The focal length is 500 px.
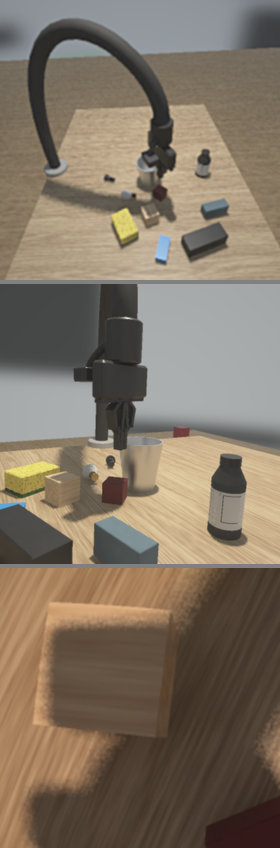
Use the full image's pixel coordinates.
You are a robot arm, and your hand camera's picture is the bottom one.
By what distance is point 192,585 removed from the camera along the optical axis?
0.687ft

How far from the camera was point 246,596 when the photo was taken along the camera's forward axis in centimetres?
20.6

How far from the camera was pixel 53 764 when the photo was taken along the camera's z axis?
8.42 inches

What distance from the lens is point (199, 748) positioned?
20.5 centimetres
